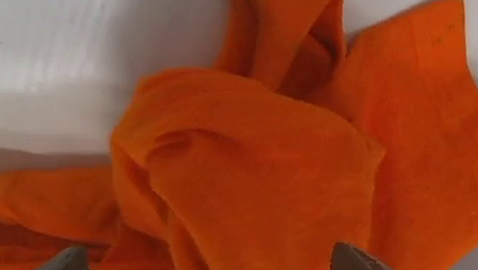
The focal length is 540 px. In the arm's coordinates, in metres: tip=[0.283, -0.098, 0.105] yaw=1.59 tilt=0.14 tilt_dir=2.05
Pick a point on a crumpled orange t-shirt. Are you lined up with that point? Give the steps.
Crumpled orange t-shirt: pixel (246, 182)
Spot straight below the gripper: (198, 185)
Error right in the picture ≈ 0.015 m
Error up in the picture ≈ -0.003 m
Picture right, in the arm's axes = (cos(yaw), sin(yaw)) = (cos(1.59), sin(1.59)) = (-0.019, 1.000)
Picture up, in the arm's axes = (-sin(yaw), cos(yaw)) = (-1.000, -0.019)
Move = error right × picture right + error up × picture up = 0.015 × (-0.019, 1.000) + (-0.003) × (-1.000, -0.019) = (0.003, 0.015) m
New position = tip + move = (0.283, -0.098) + (0.003, 0.015) = (0.286, -0.083) m
Length of the move = √(0.003² + 0.015²) = 0.015 m
Lined up (within 0.02 m)? 0.015 < 0.02, so yes
